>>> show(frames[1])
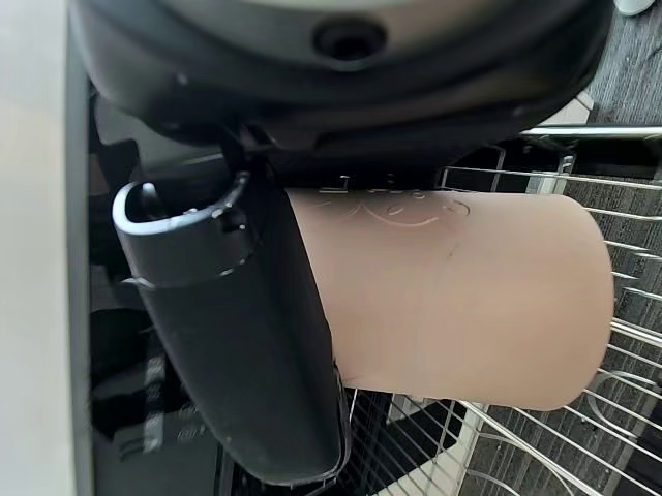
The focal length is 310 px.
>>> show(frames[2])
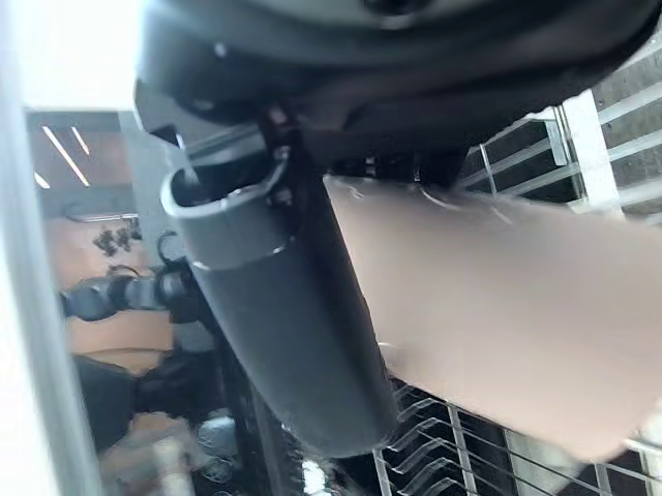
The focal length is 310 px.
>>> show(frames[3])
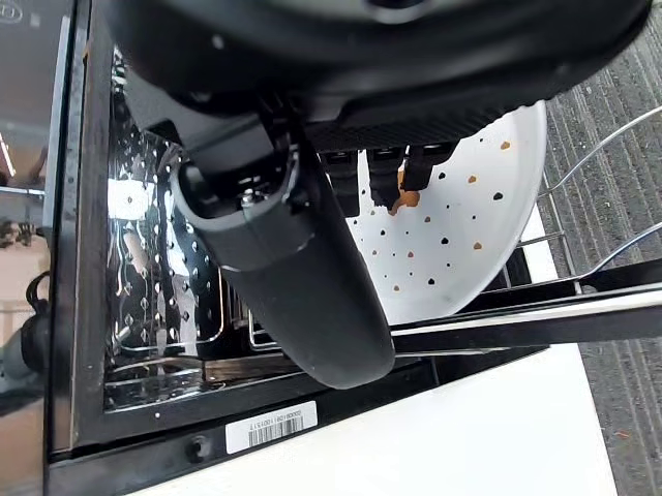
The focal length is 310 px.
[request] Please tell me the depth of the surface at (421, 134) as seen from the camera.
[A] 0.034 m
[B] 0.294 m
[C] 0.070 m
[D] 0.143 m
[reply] C
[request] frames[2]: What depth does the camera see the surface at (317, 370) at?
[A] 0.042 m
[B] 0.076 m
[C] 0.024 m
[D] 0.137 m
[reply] B
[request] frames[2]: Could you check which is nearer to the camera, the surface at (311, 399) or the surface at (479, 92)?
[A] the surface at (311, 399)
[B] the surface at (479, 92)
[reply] B
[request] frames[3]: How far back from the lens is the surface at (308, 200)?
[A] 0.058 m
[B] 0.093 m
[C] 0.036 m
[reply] A
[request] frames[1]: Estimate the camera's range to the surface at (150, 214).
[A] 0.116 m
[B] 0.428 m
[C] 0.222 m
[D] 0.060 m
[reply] D
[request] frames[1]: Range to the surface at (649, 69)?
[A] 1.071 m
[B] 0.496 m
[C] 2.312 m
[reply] B
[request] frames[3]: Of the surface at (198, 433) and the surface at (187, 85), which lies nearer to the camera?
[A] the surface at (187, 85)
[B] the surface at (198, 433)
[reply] A
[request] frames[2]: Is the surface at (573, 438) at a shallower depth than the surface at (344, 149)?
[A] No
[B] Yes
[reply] A
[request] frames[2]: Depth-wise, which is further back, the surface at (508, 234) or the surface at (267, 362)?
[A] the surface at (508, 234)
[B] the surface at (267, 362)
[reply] A
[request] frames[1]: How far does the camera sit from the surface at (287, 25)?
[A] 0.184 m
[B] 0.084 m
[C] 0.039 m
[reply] C
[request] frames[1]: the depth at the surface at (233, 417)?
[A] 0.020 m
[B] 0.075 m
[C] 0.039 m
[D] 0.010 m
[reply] B
